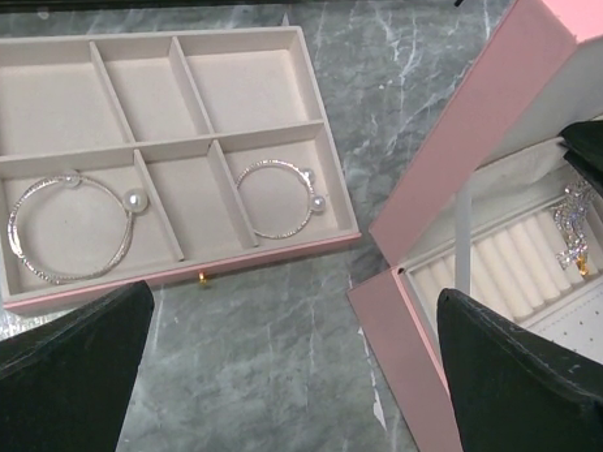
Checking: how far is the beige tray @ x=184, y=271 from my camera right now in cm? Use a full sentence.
The depth at the beige tray @ x=184, y=271 is 31.6 centimeters.
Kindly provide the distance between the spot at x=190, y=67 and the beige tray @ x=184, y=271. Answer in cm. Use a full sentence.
The beige tray @ x=184, y=271 lies at a distance from the spot at x=190, y=67 of about 15.6 centimeters.
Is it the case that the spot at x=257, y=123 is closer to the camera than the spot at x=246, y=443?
nope
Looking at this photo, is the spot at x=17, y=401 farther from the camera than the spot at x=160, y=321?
nope
